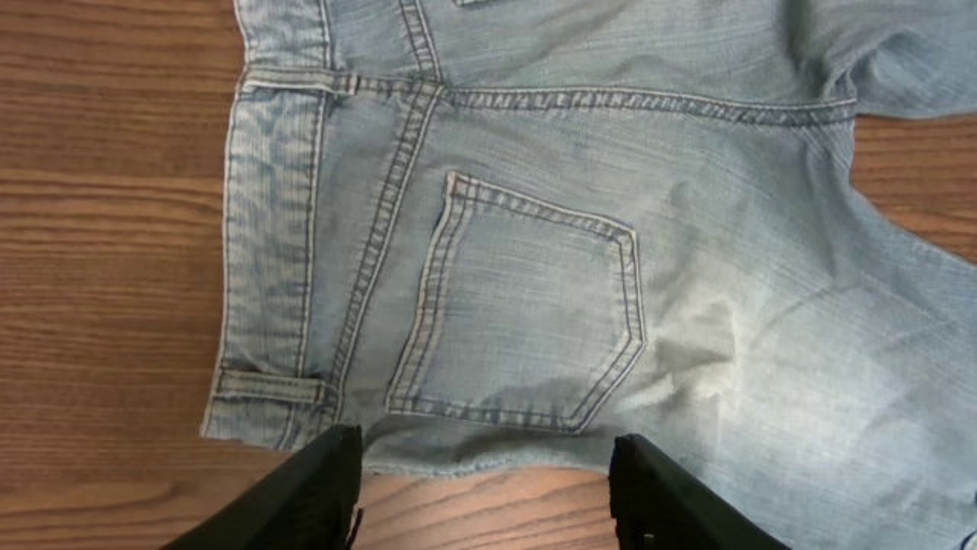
Along the direction of approach, how far does the stitched back pocket at x=524, y=349 lie ahead of the tips?
=> 16.1 cm
How much left-right adjustment before the fingers are lined up with the stitched back pocket at x=524, y=349?
=> right 1.9 cm
